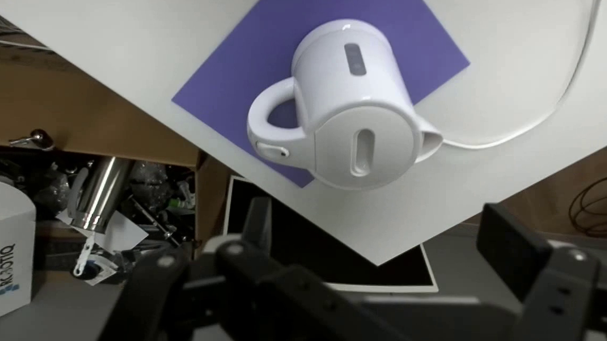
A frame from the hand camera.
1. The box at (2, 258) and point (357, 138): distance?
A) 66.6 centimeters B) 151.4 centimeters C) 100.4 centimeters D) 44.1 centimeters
C)
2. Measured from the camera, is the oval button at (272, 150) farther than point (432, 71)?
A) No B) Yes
A)
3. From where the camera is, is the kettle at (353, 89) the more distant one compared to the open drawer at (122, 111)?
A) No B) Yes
A)
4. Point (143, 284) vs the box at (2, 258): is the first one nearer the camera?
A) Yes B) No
A)
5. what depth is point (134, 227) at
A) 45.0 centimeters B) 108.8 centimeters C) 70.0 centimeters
B)
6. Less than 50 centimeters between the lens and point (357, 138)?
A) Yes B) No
A)
